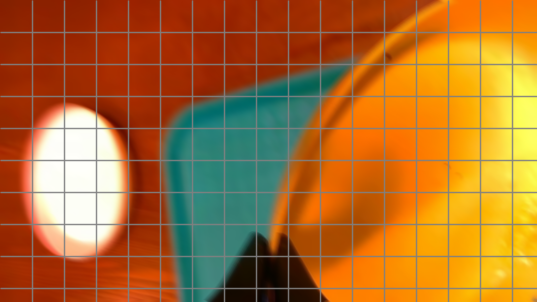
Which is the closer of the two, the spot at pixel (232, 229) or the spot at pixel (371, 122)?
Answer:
the spot at pixel (371, 122)
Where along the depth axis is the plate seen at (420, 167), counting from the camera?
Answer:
roughly 3.9 inches
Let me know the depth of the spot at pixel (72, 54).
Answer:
roughly 14.3 inches
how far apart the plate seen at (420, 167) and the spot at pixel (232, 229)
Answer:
roughly 7.7 inches
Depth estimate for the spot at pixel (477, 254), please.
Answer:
roughly 4.3 inches
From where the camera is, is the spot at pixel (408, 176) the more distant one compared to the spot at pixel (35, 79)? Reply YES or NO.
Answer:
NO
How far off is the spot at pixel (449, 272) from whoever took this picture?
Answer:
roughly 4.3 inches
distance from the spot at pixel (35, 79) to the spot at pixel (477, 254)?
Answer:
roughly 21.1 inches
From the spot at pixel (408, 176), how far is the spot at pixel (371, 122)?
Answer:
roughly 1.0 inches
